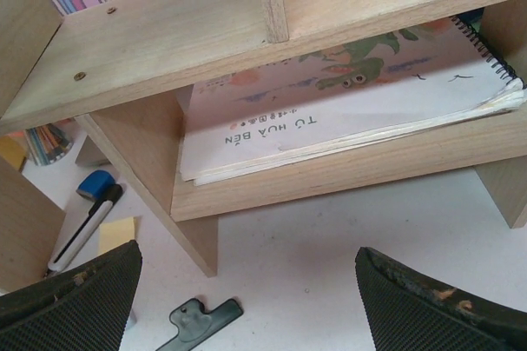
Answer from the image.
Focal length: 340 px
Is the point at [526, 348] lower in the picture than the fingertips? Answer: Yes.
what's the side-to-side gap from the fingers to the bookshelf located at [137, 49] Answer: Left 2.9 in.
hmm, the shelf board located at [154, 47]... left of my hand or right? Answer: Left.
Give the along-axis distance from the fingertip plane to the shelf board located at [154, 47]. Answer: Approx. 5.5 in.
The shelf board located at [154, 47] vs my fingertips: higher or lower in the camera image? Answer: Higher.
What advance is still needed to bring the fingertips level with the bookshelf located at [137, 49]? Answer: Approx. 5.6 in.
